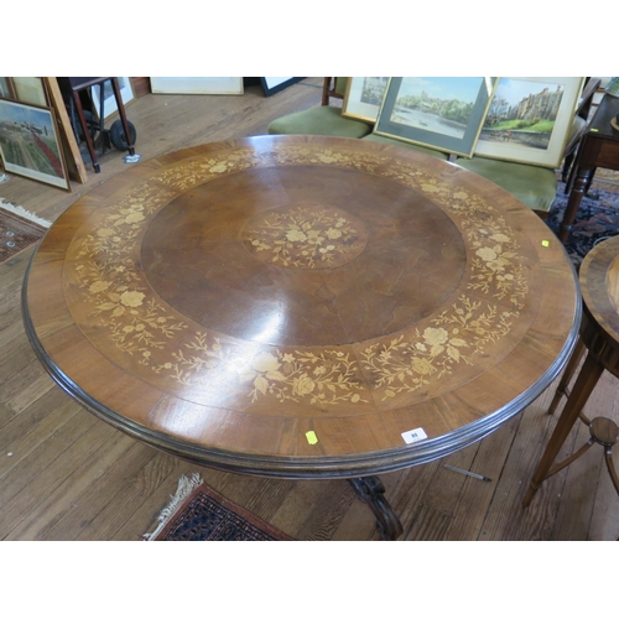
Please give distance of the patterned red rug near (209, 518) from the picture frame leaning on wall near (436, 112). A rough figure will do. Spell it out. six feet
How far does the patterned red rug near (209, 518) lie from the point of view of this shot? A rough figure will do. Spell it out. eight feet
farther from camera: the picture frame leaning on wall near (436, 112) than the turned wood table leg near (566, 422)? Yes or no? yes
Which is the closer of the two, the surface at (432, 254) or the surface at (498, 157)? the surface at (432, 254)
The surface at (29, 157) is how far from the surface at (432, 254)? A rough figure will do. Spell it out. eight feet
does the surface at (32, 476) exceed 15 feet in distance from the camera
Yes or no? no
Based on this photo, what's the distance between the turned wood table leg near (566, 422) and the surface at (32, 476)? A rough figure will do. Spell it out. five feet
